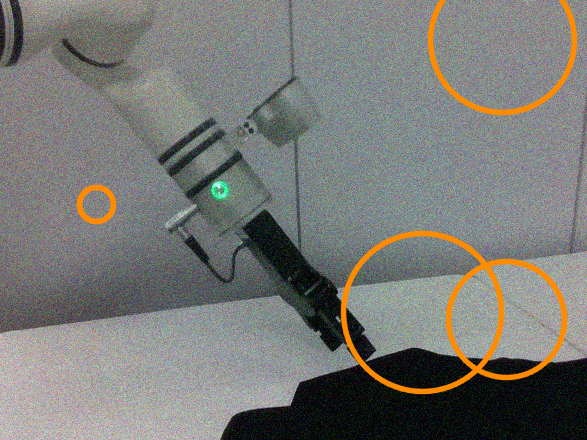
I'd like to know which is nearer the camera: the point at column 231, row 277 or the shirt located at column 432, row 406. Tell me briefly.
I'd say the shirt located at column 432, row 406.
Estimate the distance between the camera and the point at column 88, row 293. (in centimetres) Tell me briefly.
It's about 80.7 centimeters away.
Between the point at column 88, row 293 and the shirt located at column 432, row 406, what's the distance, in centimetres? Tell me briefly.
About 48.6 centimeters.
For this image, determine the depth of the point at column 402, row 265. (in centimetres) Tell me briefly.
Looks like 85.8 centimeters.
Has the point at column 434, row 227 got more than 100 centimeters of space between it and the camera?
No
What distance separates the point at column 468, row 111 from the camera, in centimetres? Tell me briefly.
Looks like 80.0 centimeters.
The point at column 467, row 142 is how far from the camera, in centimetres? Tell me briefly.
Its depth is about 81.3 centimeters.
